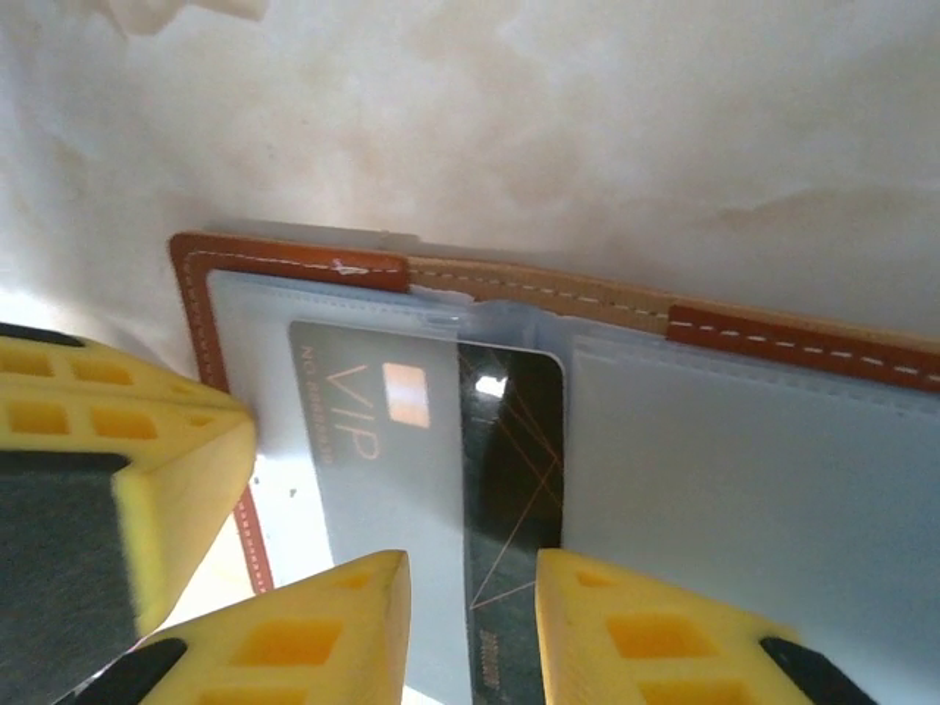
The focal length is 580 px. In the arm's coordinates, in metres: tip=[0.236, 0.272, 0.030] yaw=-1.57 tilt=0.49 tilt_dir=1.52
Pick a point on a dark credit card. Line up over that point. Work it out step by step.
Dark credit card: at (508, 441)
Spot straight below the gripper: (507, 528)
Gap right in the picture ≈ -0.001 m
Gap up in the picture ≈ 0.019 m
Picture right, in the arm's axes = (cos(yaw), sin(yaw)) = (cos(-1.57), sin(-1.57)) = (0.001, -1.000)
Picture up, in the arm's axes = (-sin(yaw), cos(yaw)) = (1.000, 0.001)
Move = gap right × picture right + gap up × picture up = -0.001 × (0.001, -1.000) + 0.019 × (1.000, 0.001) = (0.019, 0.001) m
Goal = tip + move = (0.236, 0.272) + (0.019, 0.001) = (0.255, 0.273) m
Distance to move = √(0.019² + 0.001²) = 0.019 m
Already lined up (within 0.02 m)? 0.019 < 0.02, so yes
